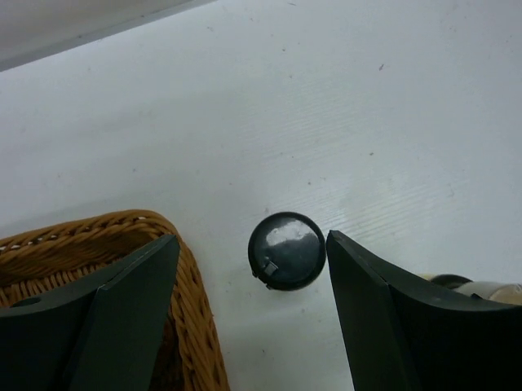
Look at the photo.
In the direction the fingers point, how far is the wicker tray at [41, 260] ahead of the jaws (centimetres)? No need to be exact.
4 centimeters.
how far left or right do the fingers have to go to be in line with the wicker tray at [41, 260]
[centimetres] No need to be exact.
Left: 16 centimeters.
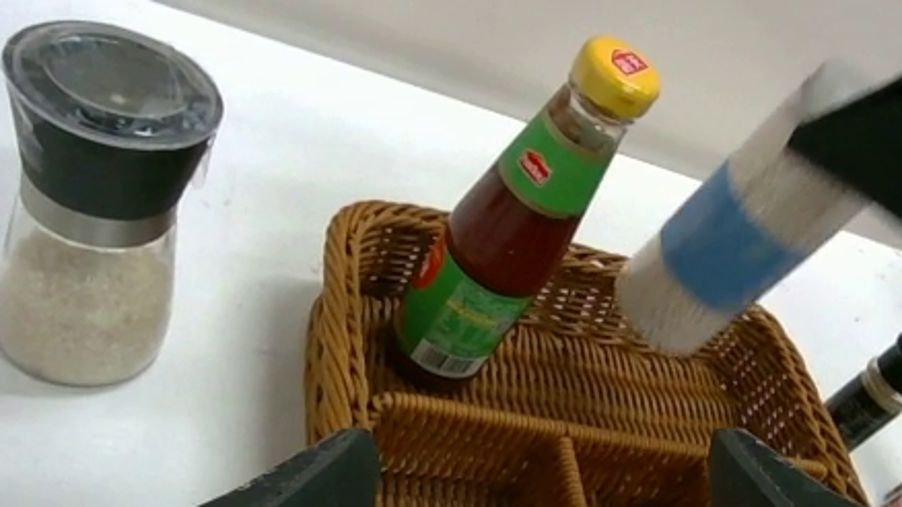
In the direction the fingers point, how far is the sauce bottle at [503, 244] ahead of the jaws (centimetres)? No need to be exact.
17 centimeters.
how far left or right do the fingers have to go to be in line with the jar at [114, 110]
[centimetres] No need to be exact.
Left: 13 centimeters.
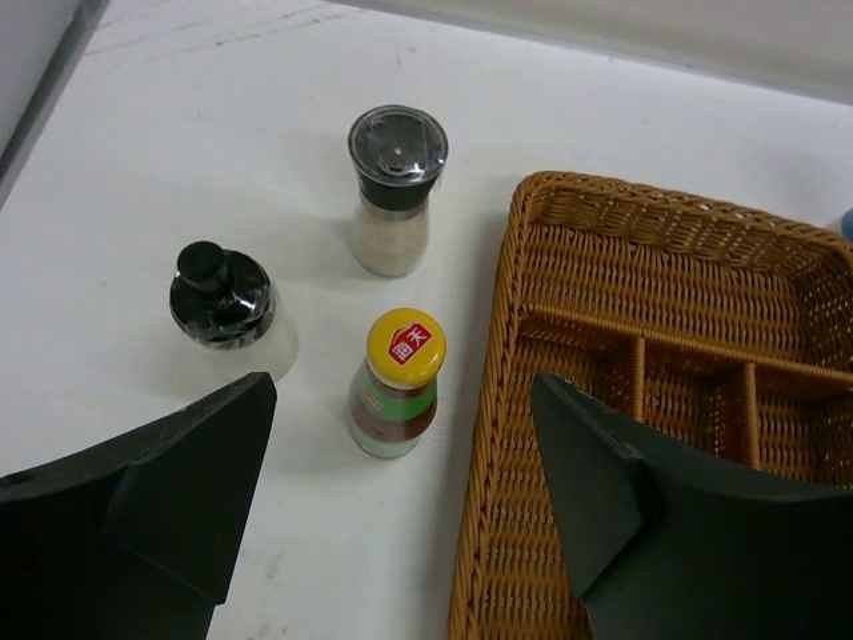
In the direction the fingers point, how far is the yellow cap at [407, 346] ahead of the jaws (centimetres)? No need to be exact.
5 centimeters.
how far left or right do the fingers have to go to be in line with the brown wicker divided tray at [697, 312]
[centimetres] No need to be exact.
Right: 24 centimeters.
